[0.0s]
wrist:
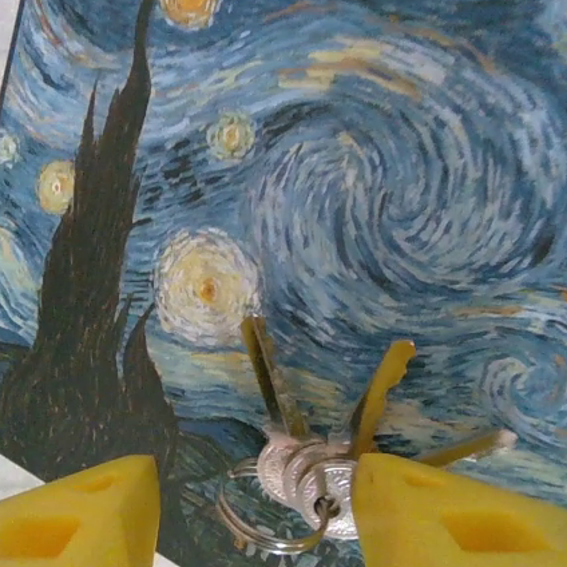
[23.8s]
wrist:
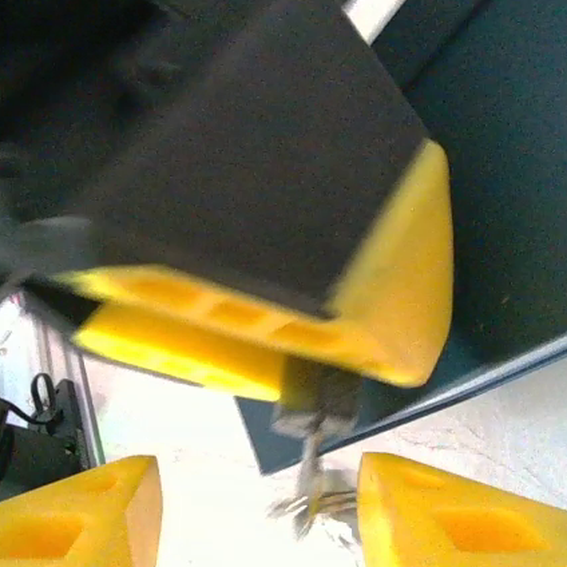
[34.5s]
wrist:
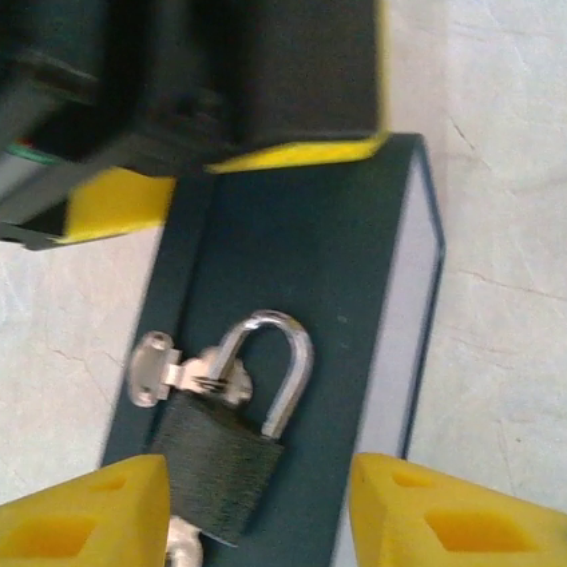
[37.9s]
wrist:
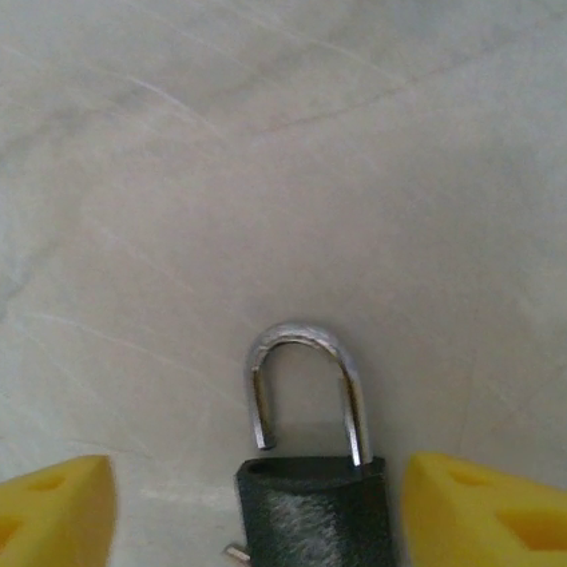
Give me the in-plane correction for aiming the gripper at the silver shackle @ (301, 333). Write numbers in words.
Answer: Right by nine millimetres, up by fourteen millimetres
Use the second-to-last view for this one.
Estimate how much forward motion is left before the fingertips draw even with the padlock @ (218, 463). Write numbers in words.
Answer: Thirty-two millimetres
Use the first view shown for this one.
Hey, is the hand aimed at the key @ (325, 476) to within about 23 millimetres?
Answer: Yes
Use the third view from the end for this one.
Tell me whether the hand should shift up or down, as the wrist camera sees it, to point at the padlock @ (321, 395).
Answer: Up
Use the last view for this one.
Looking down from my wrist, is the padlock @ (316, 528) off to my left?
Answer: No
